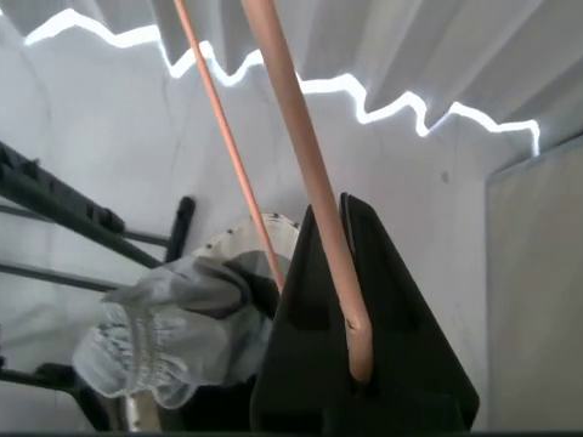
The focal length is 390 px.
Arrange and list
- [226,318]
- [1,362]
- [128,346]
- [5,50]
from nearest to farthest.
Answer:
[128,346]
[226,318]
[1,362]
[5,50]

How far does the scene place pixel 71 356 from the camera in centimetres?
96.7

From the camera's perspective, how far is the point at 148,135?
1112 mm

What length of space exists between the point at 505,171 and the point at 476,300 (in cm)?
39.0

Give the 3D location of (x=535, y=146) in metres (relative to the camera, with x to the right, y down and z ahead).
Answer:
(0.765, -0.227, 1.189)

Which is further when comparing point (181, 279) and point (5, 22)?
point (5, 22)

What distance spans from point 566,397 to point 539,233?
15.13 inches

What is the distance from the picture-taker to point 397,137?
3.887 feet

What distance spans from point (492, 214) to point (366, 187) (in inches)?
15.42

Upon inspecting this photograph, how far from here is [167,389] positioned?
0.513m

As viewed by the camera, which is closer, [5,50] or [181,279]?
[181,279]

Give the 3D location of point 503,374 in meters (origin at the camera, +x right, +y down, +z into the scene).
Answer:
(0.552, 0.406, 0.987)

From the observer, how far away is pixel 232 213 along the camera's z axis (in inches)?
42.62

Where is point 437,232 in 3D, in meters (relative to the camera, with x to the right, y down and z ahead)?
(0.430, 0.041, 1.130)

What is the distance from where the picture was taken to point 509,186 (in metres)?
1.103

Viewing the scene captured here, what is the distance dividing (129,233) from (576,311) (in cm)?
108.3

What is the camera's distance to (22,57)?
112.8 cm

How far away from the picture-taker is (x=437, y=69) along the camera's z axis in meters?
0.990

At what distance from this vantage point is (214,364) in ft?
1.934

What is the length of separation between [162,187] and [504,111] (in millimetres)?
1000

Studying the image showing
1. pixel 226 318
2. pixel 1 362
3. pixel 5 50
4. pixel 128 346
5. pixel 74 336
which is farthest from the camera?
pixel 5 50

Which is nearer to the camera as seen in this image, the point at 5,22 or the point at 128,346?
the point at 128,346

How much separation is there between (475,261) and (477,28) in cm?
63.0
